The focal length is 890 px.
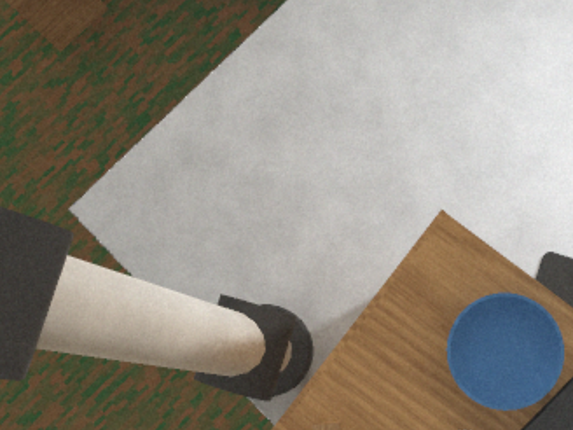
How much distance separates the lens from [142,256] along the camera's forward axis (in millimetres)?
1234

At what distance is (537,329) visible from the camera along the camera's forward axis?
729mm

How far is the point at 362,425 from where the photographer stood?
29.26 inches

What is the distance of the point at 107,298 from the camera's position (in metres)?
0.669

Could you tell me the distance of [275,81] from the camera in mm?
1253

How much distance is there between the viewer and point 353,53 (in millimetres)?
1245

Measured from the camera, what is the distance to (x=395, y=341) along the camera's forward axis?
29.60 inches

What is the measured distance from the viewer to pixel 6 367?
1.832 ft
